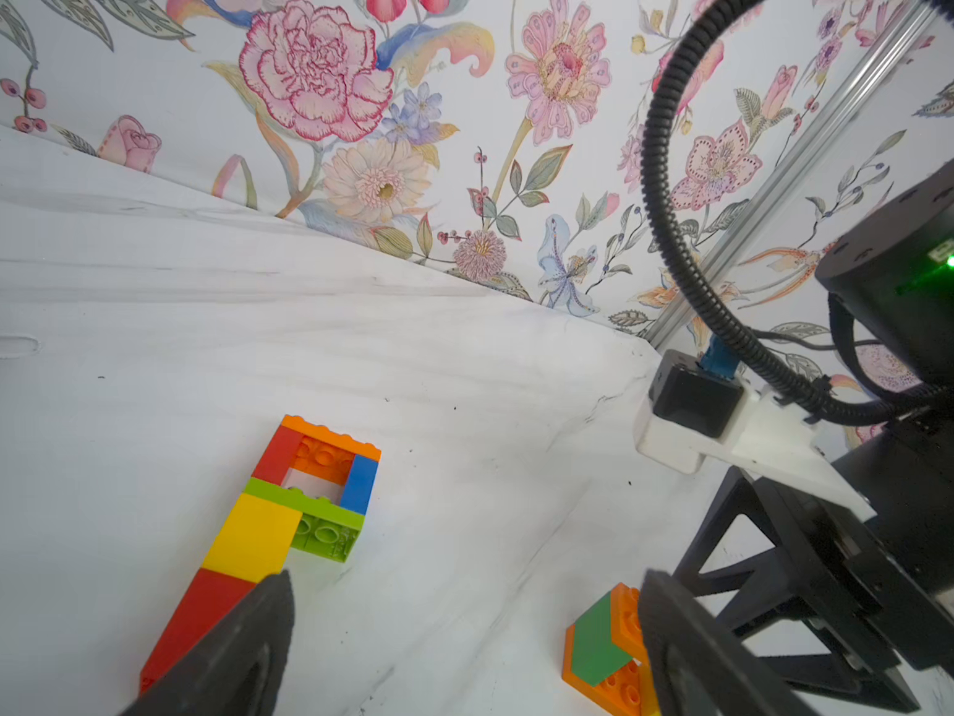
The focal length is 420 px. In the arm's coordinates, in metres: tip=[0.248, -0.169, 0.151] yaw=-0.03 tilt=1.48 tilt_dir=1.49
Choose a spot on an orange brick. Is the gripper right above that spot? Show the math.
Orange brick: at (624, 596)
Spot straight below the gripper: below the image
Error right in the image ≈ 0.140 m
Error up in the image ≈ 0.077 m
Image right, in the arm's axes = (cos(yaw), sin(yaw)) = (cos(-0.03), sin(-0.03)) = (1.000, -0.030)
Image up, in the arm's axes = (-sin(yaw), cos(yaw)) = (0.030, 1.000)
Move = error right * image right + error up * image up = 0.140 * (1.000, -0.030) + 0.077 * (0.030, 1.000) = (0.142, 0.073) m
Target = tip + move = (0.248, -0.169) + (0.142, 0.073) = (0.390, -0.096) m
Length of the move = sqrt(0.142^2 + 0.073^2) = 0.160 m
Lined up (within 0.02 m)? 0.160 >= 0.02, so no
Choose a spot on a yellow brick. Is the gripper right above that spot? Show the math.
Yellow brick: at (253, 543)
Spot straight below the gripper: below the image
Error right in the image ≈ -0.054 m
Error up in the image ≈ 0.067 m
Image right, in the arm's axes = (cos(yaw), sin(yaw)) = (cos(-0.03), sin(-0.03)) = (1.000, -0.030)
Image up, in the arm's axes = (-sin(yaw), cos(yaw)) = (0.030, 1.000)
Move = error right * image right + error up * image up = -0.054 * (1.000, -0.030) + 0.067 * (0.030, 1.000) = (-0.052, 0.069) m
Target = tip + move = (0.248, -0.169) + (-0.052, 0.069) = (0.196, -0.100) m
Length of the move = sqrt((-0.052)^2 + 0.069^2) = 0.086 m
Lined up (within 0.02 m)? 0.086 >= 0.02, so no
